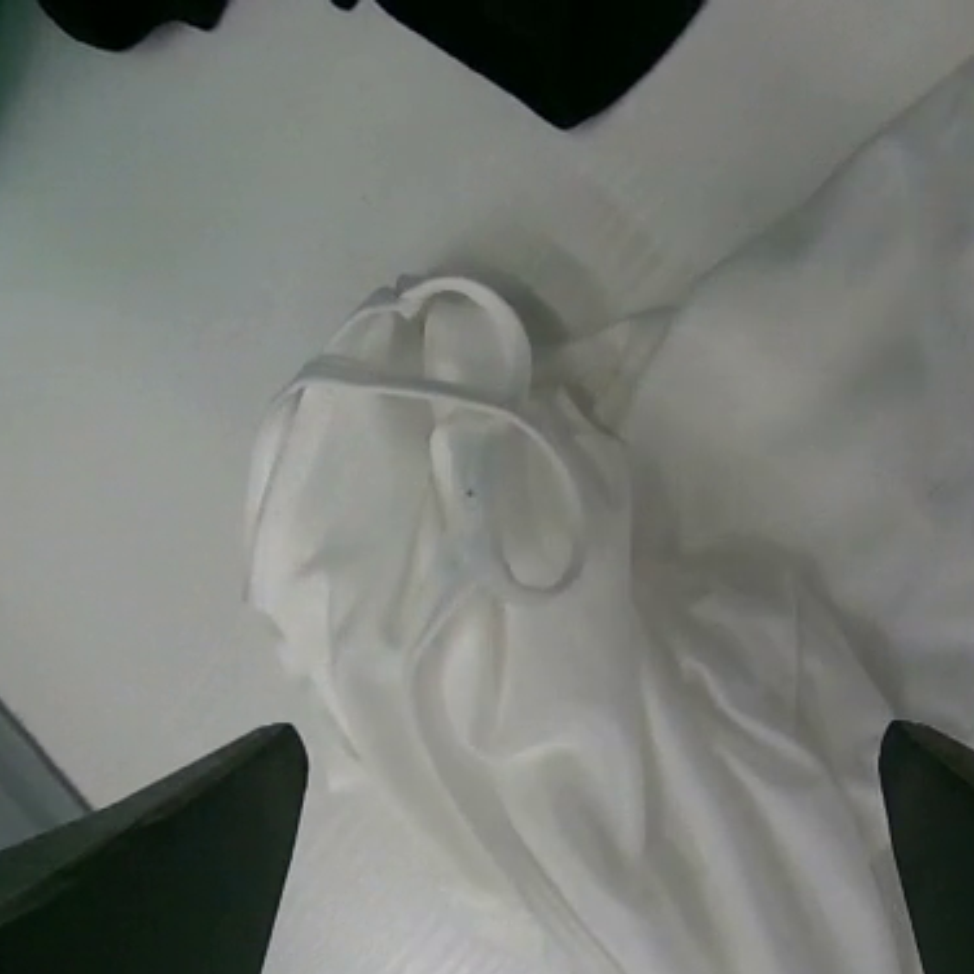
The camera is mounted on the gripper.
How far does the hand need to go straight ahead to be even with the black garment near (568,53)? 16.8 centimetres
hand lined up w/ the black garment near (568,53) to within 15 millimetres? no
